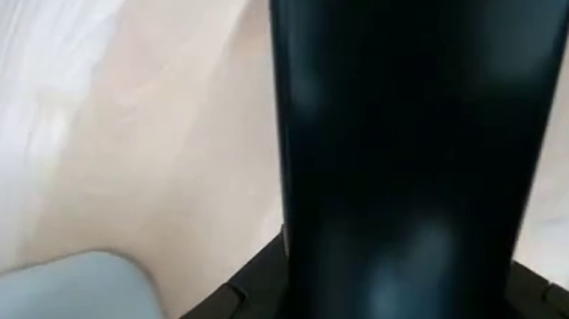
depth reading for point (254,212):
219 millimetres
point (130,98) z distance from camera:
213 millimetres
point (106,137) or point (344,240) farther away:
point (106,137)
